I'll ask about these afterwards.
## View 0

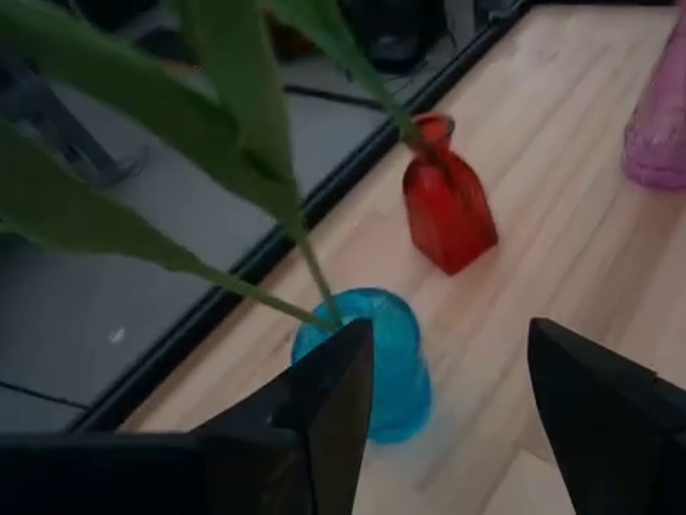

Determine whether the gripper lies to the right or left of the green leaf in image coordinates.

right

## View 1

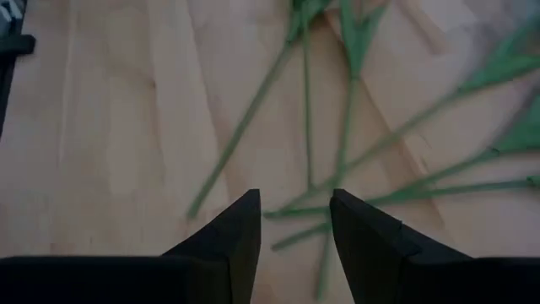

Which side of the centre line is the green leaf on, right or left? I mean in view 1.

right

